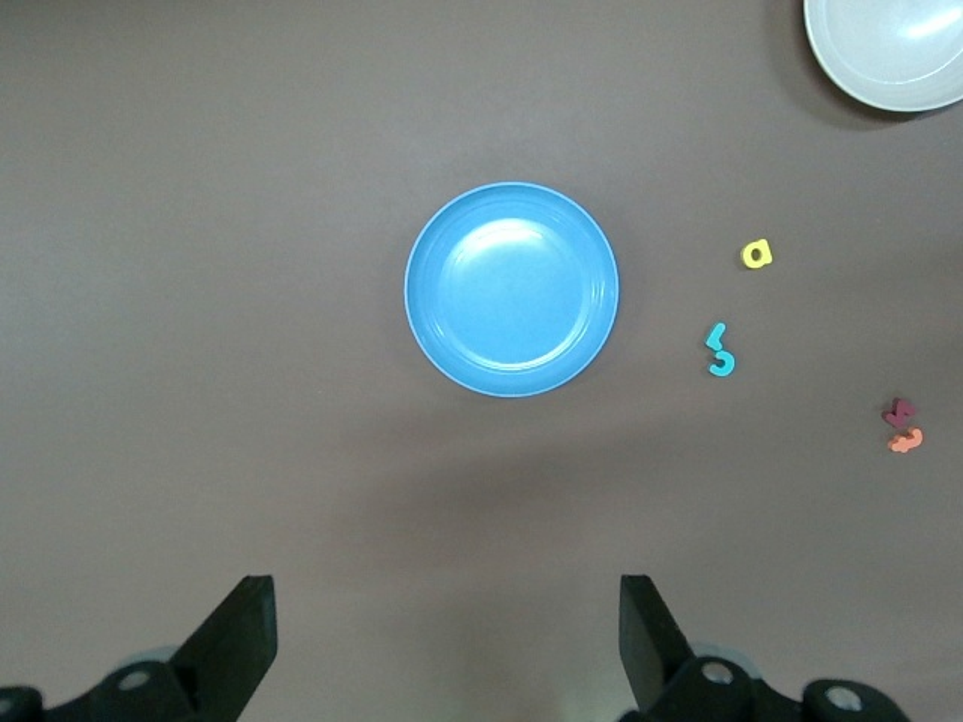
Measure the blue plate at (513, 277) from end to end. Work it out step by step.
Physical size ~ 19.7 cm
Opposite edges: (511, 182), (511, 396)
Size in the image = 396 - 182 = 214 px
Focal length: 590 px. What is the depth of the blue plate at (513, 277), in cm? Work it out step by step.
Distance = focal length * physical size / size in the image = 590 * 19.7 / 214 = 54.3 cm
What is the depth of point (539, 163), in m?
0.539
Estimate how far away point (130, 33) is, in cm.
52.7
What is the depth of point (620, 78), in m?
0.523
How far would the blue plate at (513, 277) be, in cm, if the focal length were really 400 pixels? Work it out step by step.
Distance = focal length * physical size / size in the image = 400 * 19.7 / 214 = 36.8 cm
